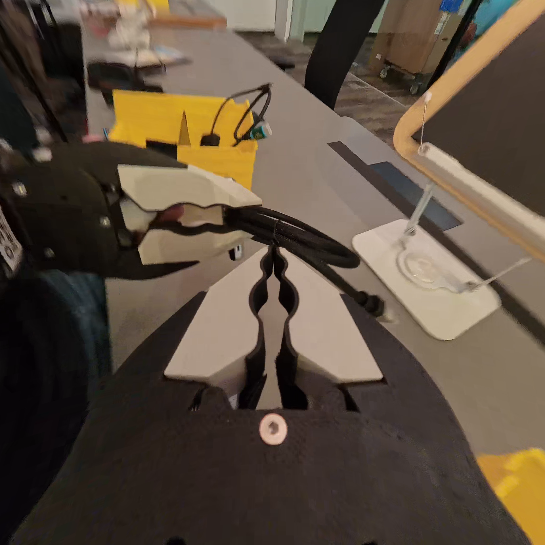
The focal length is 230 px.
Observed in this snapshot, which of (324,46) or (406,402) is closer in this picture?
(406,402)

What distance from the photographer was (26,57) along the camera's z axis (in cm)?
135.4

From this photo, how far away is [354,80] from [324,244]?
4.15 m

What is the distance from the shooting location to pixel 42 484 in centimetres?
23.0

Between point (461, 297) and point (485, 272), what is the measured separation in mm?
102

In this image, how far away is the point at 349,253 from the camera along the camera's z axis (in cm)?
15.8

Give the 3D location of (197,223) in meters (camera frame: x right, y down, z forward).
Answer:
(-0.066, -0.042, 0.199)

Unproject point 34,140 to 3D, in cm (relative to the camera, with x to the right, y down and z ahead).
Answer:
(-154.3, -85.3, 148.2)

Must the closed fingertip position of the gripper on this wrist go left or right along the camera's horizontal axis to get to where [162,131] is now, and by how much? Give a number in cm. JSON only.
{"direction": "left", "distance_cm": 25.6}

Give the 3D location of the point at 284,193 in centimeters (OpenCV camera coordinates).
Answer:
(2.6, -17.5, 50.3)

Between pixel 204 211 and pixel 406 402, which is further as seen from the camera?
pixel 204 211

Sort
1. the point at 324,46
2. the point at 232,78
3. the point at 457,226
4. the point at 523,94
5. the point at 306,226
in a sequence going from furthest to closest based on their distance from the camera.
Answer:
the point at 324,46 → the point at 232,78 → the point at 457,226 → the point at 523,94 → the point at 306,226

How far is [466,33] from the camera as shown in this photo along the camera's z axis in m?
3.32

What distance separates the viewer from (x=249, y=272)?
108mm

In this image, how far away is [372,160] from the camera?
0.62 metres

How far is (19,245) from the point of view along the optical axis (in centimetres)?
13.8

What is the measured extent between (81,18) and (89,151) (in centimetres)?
181.6

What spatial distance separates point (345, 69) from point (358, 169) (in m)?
0.69

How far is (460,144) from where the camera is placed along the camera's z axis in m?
0.28

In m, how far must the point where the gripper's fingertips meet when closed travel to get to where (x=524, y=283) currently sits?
0.54

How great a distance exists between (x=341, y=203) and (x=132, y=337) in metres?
0.46

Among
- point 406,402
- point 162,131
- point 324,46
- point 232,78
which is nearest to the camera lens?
point 406,402

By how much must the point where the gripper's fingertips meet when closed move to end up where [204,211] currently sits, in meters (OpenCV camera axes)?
(-0.060, -0.039, 0.048)

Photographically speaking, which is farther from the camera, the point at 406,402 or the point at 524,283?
the point at 524,283

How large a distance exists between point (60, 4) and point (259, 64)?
192.5 centimetres

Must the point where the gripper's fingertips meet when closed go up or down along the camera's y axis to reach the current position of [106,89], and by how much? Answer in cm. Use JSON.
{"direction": "up", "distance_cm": 49.9}

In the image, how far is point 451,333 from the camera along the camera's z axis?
34.5 cm
